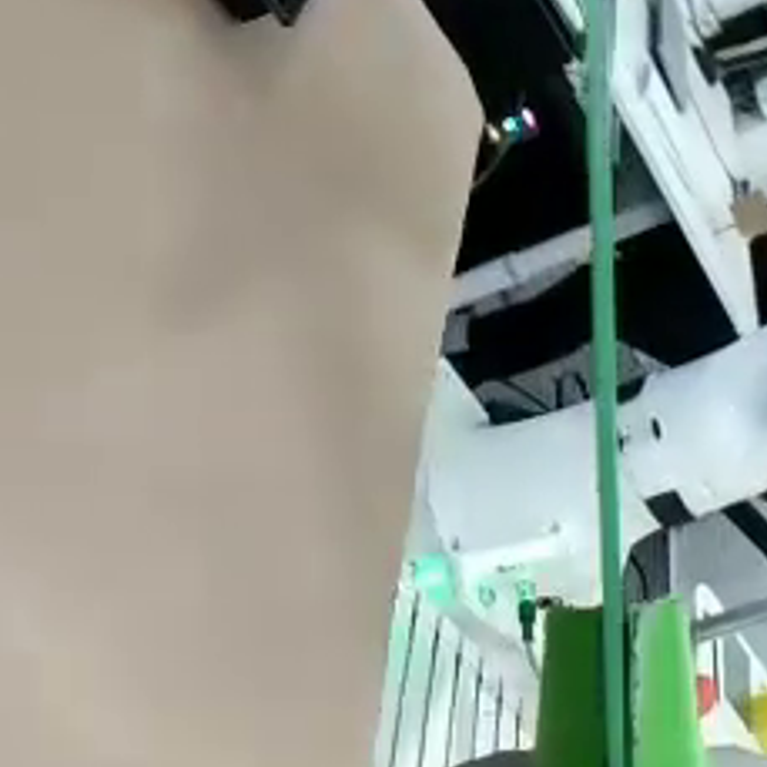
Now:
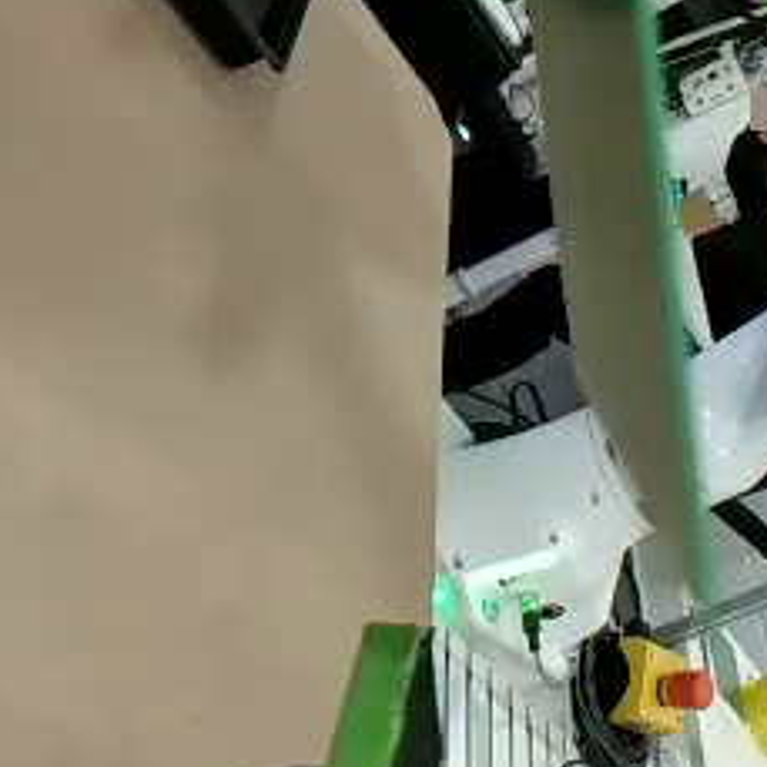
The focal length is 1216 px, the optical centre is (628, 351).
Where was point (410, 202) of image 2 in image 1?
[424, 168]
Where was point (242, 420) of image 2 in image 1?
[207, 377]
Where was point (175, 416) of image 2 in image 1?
[132, 368]
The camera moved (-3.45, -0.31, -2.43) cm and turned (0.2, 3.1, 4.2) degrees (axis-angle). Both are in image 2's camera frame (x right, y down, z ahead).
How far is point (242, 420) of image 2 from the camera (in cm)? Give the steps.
Same point in image 1: (207, 377)
Lens distortion: too large to triangulate
Estimated depth ≈ 49.1 cm
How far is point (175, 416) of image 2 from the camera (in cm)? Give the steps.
Same point in image 1: (132, 368)
Lens distortion: too large to triangulate
Estimated depth ≈ 44.8 cm
